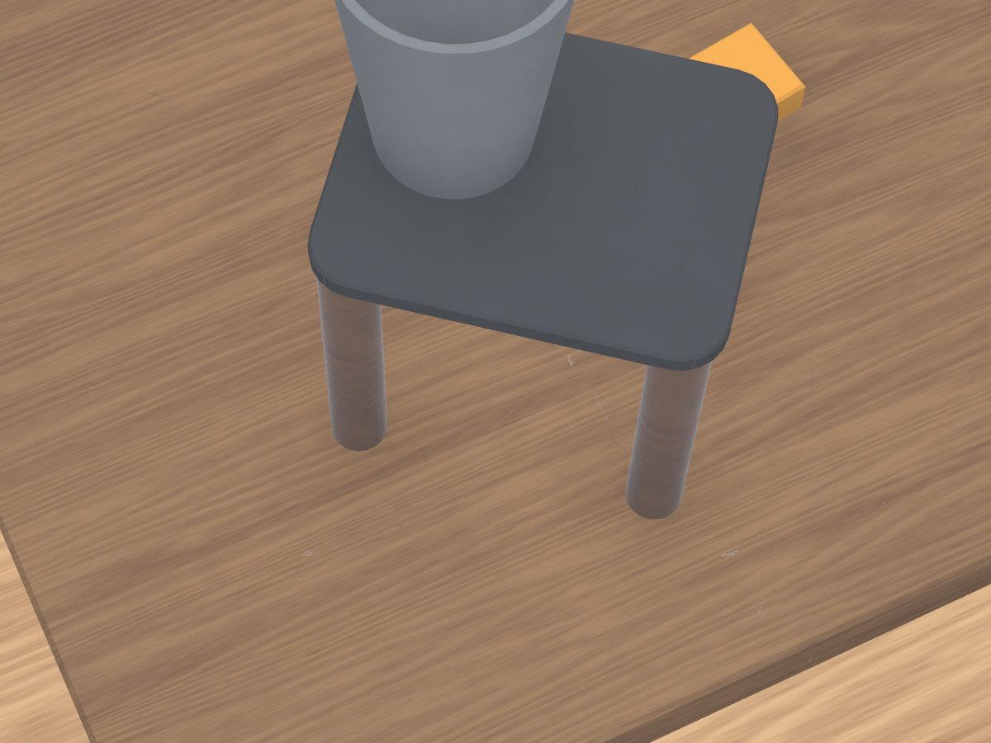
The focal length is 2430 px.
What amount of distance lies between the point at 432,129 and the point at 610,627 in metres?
0.194

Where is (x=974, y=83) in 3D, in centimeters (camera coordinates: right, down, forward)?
(17.2, -10.3, 87.4)

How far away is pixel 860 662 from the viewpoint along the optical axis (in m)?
1.544

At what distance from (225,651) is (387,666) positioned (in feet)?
0.170

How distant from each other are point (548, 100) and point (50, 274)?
204 millimetres

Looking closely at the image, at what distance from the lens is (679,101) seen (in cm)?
72.8

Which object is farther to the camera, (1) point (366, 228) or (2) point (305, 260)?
(2) point (305, 260)

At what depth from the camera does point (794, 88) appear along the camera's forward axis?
852mm

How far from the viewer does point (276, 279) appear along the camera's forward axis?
32.82 inches

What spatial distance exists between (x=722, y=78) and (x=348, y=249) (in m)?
0.126

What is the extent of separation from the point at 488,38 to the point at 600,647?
0.654 ft

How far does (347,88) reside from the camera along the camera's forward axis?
86.8 cm

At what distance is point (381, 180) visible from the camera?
0.714 meters

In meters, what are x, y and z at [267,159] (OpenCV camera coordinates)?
(-0.080, -0.074, 0.854)

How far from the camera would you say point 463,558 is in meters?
0.790

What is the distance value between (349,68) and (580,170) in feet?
0.589

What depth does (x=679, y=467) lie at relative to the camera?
76.3cm

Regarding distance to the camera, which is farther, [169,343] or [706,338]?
[169,343]

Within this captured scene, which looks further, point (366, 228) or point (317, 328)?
point (317, 328)

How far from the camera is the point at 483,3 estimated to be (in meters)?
0.704

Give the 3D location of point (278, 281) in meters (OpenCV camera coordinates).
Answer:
(-0.074, -0.031, 0.833)
